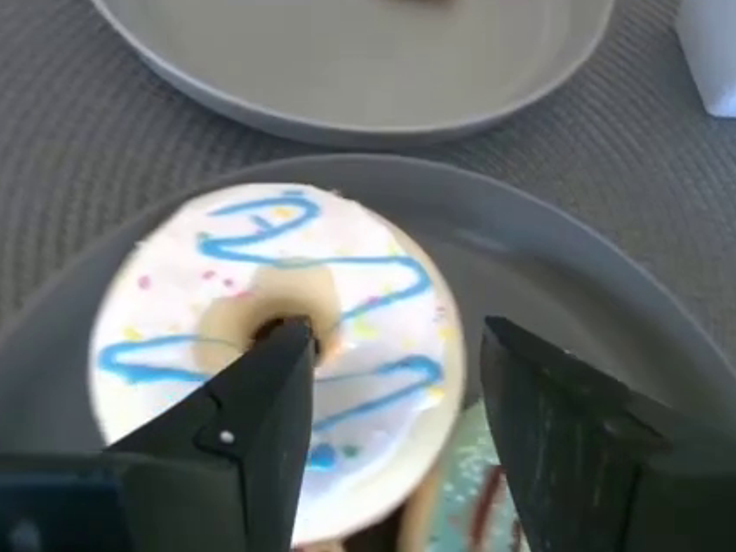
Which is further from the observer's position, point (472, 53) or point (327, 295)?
point (472, 53)

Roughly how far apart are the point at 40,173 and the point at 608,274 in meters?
0.165

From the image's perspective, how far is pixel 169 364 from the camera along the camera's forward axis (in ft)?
0.355

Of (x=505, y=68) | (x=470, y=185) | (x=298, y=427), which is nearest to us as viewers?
(x=298, y=427)

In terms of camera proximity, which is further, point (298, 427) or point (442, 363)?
point (442, 363)

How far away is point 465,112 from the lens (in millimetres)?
190

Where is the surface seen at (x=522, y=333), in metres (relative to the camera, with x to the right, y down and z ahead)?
(0.027, 0.010, 0.100)

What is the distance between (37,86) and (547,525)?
186 millimetres

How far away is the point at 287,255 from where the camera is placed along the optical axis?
0.406 feet

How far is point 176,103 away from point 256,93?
0.086 ft

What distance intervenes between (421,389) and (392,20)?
151 millimetres

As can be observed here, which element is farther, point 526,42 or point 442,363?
point 526,42

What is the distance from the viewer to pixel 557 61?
0.196 metres

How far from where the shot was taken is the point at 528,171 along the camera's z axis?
0.192m

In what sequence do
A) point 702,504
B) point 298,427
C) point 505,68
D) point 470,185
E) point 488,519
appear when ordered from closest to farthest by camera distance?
point 702,504
point 298,427
point 488,519
point 470,185
point 505,68

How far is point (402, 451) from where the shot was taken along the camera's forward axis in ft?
0.352

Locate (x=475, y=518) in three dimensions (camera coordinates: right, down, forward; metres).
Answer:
(0.020, 0.046, 0.110)

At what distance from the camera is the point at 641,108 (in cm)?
21.3

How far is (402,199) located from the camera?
164 mm

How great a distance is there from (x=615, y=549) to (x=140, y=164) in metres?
0.154

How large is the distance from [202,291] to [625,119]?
0.559 ft

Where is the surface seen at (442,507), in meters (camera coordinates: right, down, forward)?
(0.014, 0.045, 0.111)

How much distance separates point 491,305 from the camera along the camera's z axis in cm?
16.2
